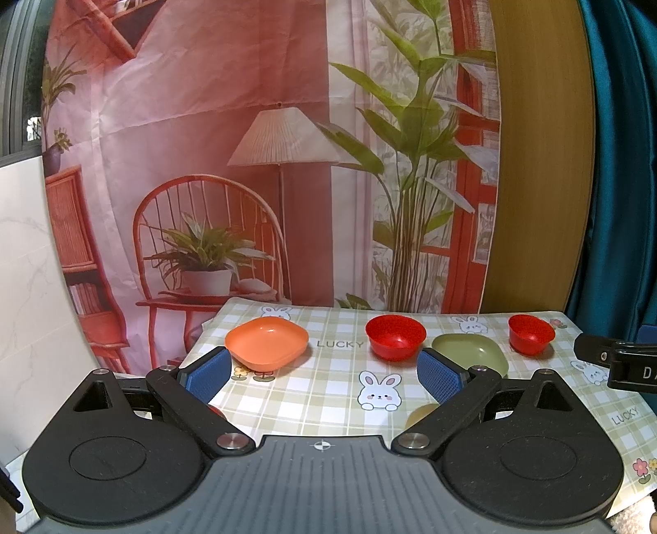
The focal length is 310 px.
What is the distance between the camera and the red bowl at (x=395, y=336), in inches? about 23.1 in
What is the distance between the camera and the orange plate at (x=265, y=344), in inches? about 22.8 in
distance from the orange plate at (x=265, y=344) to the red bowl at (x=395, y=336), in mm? about 254 mm
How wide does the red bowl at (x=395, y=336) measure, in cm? about 10.9 cm
